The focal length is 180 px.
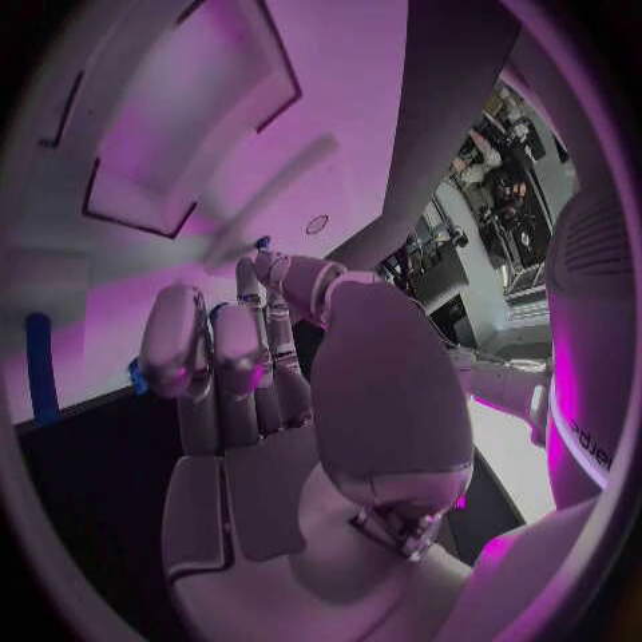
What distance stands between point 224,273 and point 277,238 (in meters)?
0.048

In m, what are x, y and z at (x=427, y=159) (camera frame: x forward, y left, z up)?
(0.151, -0.128, 0.147)

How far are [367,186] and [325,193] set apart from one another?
0.051 meters

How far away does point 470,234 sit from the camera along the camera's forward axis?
1966mm

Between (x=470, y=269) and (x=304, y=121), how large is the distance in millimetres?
3032

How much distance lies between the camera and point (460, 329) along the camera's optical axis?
214.7cm

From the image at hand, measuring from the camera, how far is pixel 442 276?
3.986 ft

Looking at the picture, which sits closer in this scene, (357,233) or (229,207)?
(229,207)

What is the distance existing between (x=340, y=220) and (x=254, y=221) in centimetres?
10.0

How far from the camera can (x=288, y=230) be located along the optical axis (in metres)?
0.135

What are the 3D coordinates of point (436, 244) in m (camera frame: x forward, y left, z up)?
(1.219, -0.984, 0.494)

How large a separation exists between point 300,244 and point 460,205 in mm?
3213

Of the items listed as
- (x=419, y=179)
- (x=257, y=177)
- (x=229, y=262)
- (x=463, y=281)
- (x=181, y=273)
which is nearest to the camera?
(x=257, y=177)

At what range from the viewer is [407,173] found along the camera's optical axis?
16.1 centimetres

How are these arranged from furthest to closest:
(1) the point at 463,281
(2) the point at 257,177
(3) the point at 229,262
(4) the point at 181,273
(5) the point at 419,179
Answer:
(1) the point at 463,281, (5) the point at 419,179, (3) the point at 229,262, (4) the point at 181,273, (2) the point at 257,177

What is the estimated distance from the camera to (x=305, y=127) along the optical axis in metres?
0.069

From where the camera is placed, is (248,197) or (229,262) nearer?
(248,197)

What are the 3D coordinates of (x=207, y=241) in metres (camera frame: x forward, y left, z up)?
(0.096, 0.067, 0.039)

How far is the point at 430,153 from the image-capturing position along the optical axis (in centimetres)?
14.1

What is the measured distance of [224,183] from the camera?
0.070 m

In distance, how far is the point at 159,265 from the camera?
82 mm

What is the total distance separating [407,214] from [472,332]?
110.16 inches

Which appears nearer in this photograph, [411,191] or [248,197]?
[248,197]
